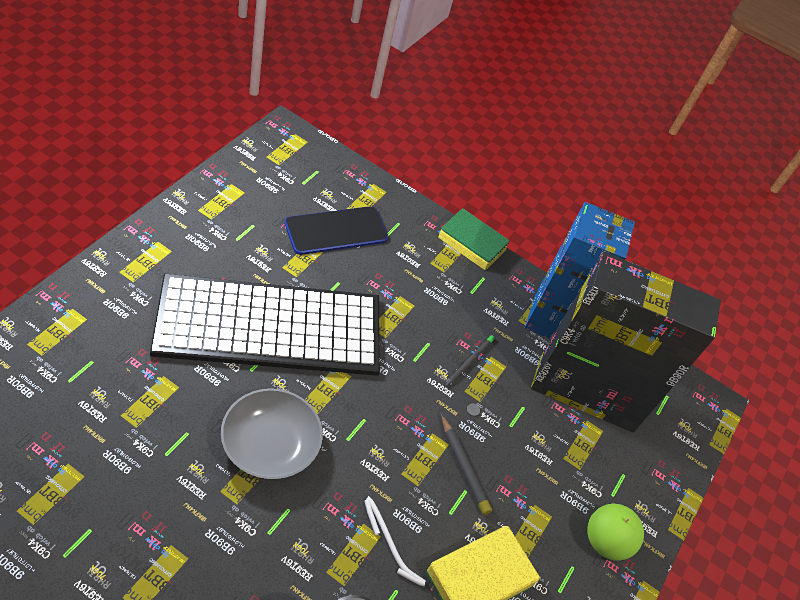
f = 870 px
The estimated depth of the marker at (x=466, y=468) from the camera is 110.8 cm.
The depth at the keyboard at (x=267, y=325) is 117.3 cm.
Of the phone at (x=335, y=230) and the box at (x=625, y=342), the shallower in depth is the box.
The range from the camera to point (x=609, y=363) is 112.0 cm.
The distance between the lens and point (x=165, y=298) is 117.0 cm.
Going straight from the phone at (x=335, y=230) to the marker at (x=466, y=468) covers 42.0 cm.
